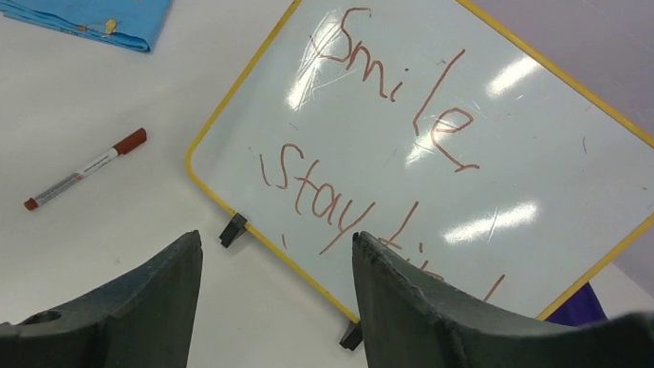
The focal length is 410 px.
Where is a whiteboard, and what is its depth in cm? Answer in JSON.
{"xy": [401, 128], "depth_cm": 35.9}
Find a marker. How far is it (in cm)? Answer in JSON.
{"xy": [136, 139], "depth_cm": 44.0}
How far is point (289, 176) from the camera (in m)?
0.388
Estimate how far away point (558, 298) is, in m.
0.348
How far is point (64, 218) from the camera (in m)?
0.375
